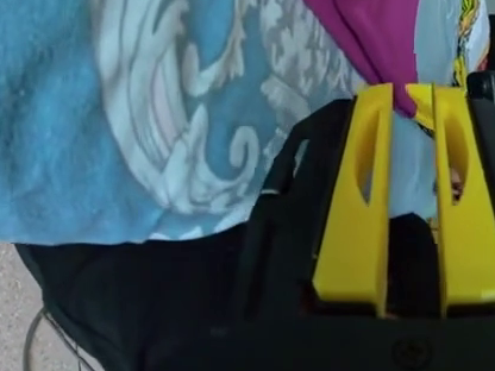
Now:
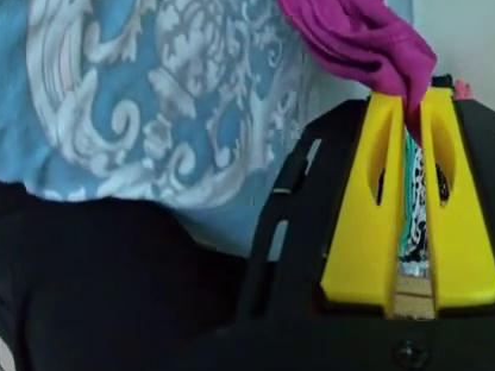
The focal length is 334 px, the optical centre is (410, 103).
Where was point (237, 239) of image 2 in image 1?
hidden
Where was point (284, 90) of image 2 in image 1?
hidden
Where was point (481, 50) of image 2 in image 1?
out of view
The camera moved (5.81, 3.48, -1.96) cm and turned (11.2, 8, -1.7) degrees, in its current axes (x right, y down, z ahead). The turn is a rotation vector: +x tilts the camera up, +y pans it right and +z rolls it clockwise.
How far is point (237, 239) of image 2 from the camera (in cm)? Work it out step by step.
In image 1: hidden, so can't triangulate
Depth ≈ 26.2 cm
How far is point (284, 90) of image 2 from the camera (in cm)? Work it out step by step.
In image 1: hidden, so can't triangulate
Depth ≈ 34.9 cm
